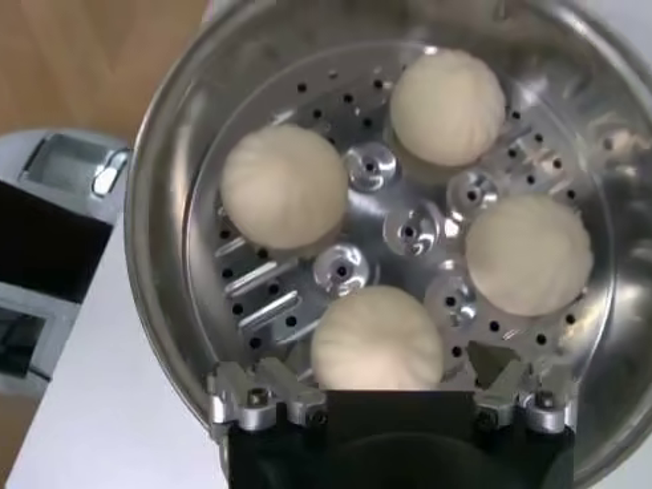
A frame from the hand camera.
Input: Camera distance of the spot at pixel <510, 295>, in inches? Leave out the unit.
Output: 9.6
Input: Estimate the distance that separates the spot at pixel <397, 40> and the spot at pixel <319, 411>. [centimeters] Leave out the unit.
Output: 26.3
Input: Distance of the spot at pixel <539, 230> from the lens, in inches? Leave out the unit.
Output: 9.2
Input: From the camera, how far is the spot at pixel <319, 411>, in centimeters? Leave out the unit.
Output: 14.6
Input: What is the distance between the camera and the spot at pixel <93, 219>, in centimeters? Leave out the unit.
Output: 95.4
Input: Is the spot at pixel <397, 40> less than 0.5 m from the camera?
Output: yes
